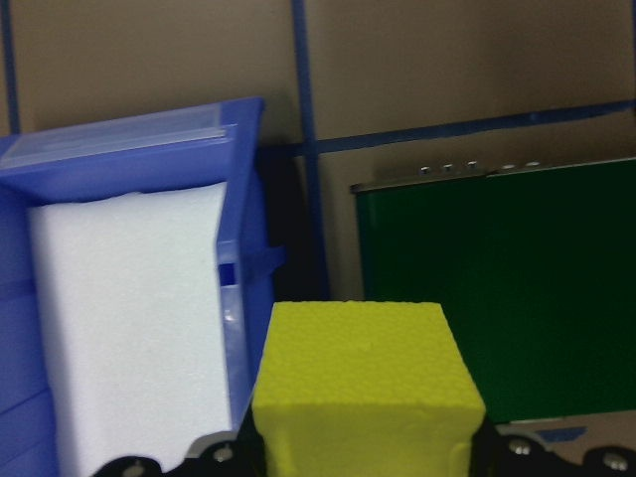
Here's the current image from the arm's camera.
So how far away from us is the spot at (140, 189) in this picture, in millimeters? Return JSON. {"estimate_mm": 337}
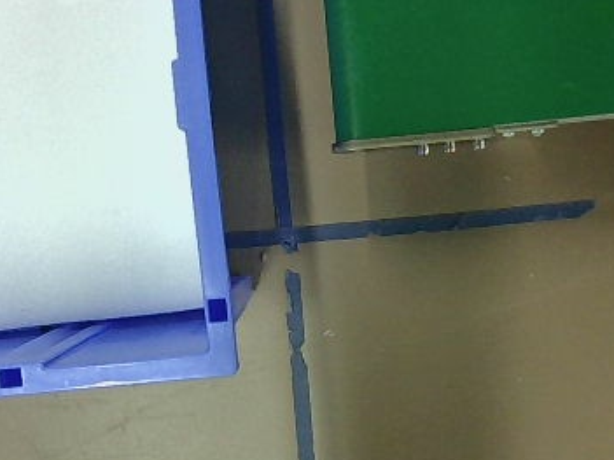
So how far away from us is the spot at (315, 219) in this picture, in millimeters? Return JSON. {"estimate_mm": 493}
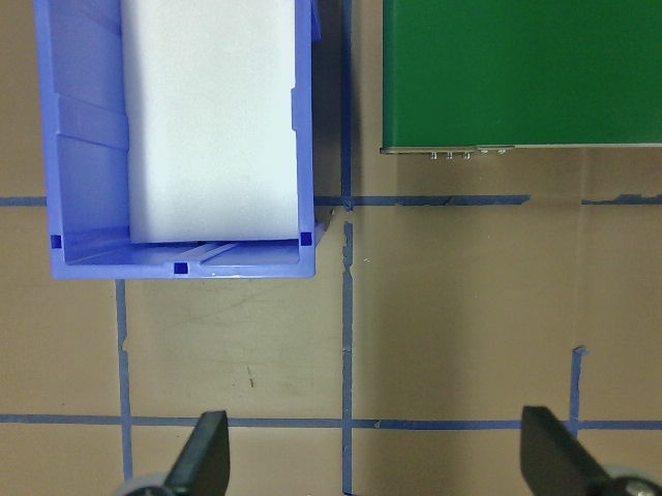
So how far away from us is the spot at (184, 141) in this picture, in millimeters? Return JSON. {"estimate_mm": 455}
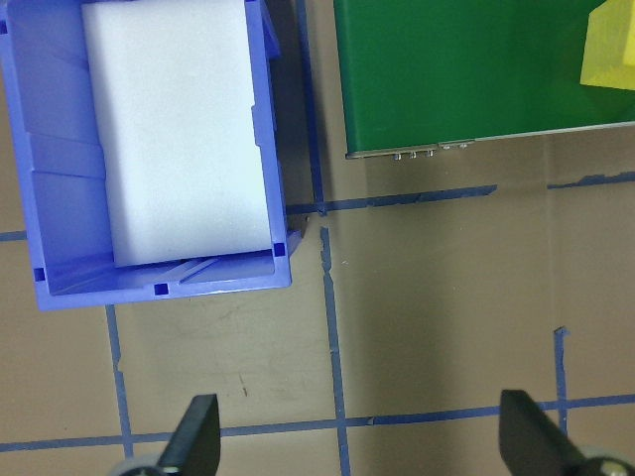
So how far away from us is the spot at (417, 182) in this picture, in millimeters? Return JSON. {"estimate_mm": 481}
